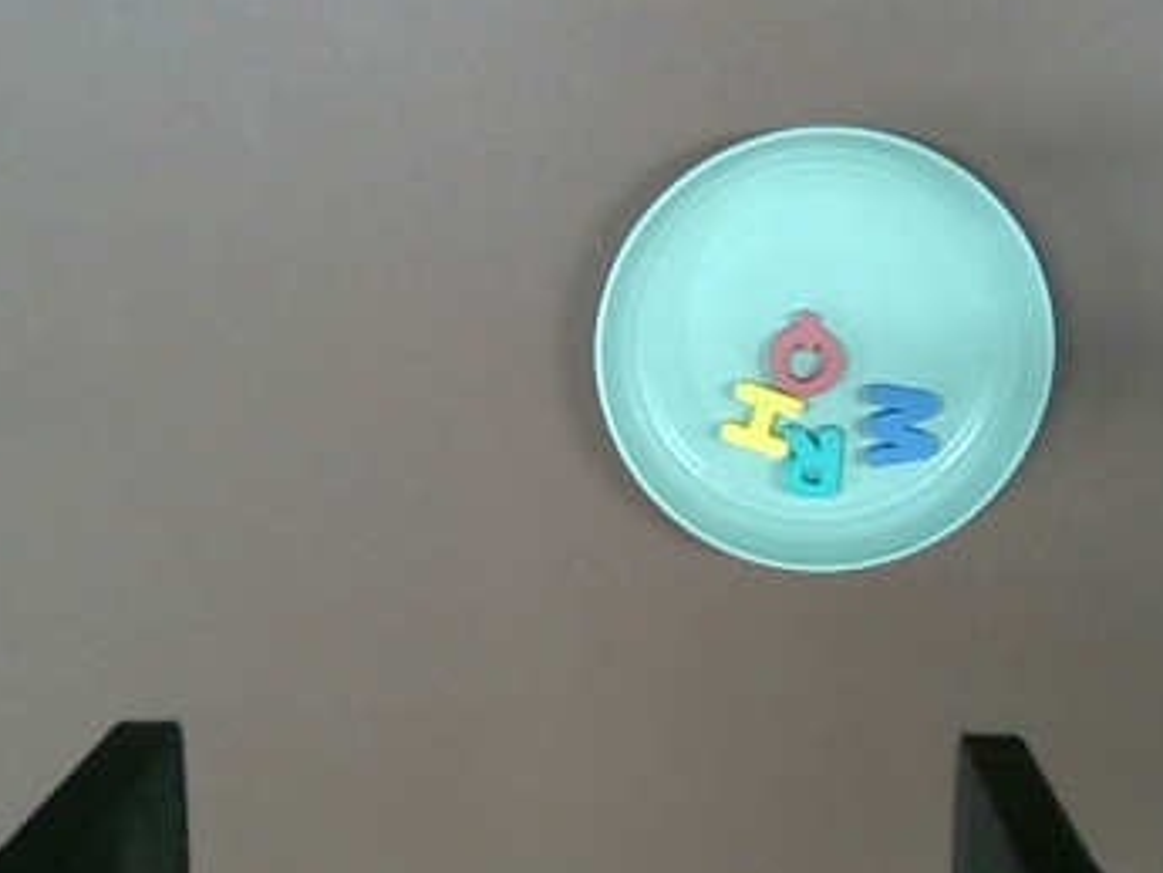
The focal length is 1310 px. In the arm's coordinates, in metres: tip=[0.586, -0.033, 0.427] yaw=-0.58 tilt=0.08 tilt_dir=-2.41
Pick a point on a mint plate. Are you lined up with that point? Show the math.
Mint plate: pixel (682, 328)
Going straight down, the gripper lands at: (654, 288)
Offset right in the image: about 0.013 m
Offset up in the image: about -0.019 m
Image right, in the arm's axes = (cos(yaw), sin(yaw)) = (cos(-0.58), sin(-0.58)) = (0.836, -0.548)
Image up, in the arm's axes = (-sin(yaw), cos(yaw)) = (0.548, 0.836)
Move = offset right * image right + offset up * image up = 0.013 * (0.836, -0.548) + (-0.019) * (0.548, 0.836) = (0.000, -0.023) m
New position = tip + move = (0.586, -0.033) + (0.000, -0.023) = (0.586, -0.056) m
Length of the move = sqrt(0.000^2 + (-0.023)^2) = 0.023 m
Lined up (within 0.02 m)? 0.023 >= 0.02, so no
